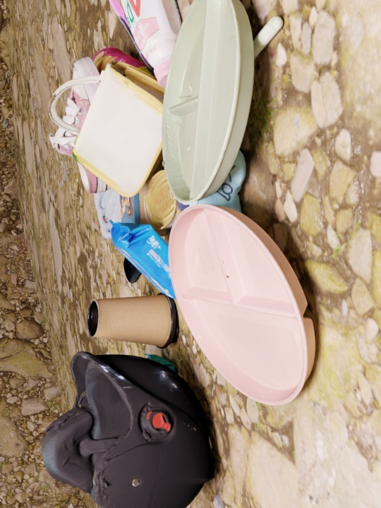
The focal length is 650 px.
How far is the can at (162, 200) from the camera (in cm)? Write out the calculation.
Opposite edges: (150, 178), (169, 227)
Physical size across the line of sight: about 7.3 cm
Apparent size = sqrt((169 - 150)^2 + (227 - 178)^2) = 53 px
Depth = focal length * physical size / apparent size = 650 * 7.3 / 53 = 89.5 cm
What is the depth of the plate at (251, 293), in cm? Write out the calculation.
Opposite edges: (186, 208), (295, 397)
Physical size across the line of sight: about 23.3 cm
Apparent size = sqrt((295 - 186)^2 + (397 - 208)^2) = 218 px
Depth = focal length * physical size / apparent size = 650 * 23.3 / 218 = 69.5 cm
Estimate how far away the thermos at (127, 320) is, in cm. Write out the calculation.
Opposite edges: (86, 321), (178, 321)
Physical size across the line of sight: about 14.9 cm
Apparent size = 178 - 86 = 92 px
Depth = focal length * physical size / apparent size = 650 * 14.9 / 92 = 105.3 cm
